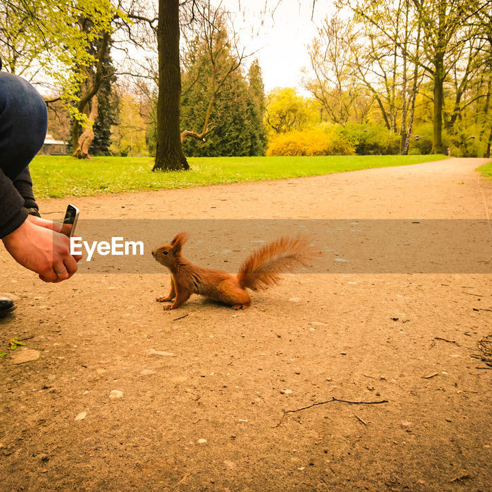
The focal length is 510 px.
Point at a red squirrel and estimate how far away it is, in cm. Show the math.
Pixel: (224, 281)
Edges: (158, 298), (313, 255)
Size in pixels = sqrt((313 - 158)^2 + (298 - 255)^2) = 161 px
True size ≈ 33.7 cm
Depth = focal length * true size / size in pixels = 510 * 33.7 / 161 = 106.8 cm
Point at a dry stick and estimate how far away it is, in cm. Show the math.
Pixel: (324, 402)
Edges: (281, 416), (387, 400)
Size in pixels = sqrt((387 - 281)^2 + (416 - 400)^2) = 107 px
True size ≈ 14.8 cm
Depth = focal length * true size / size in pixels = 510 * 14.8 / 107 = 70.5 cm
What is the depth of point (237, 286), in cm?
106.4
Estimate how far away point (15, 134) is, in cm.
88.7
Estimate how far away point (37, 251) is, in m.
0.709
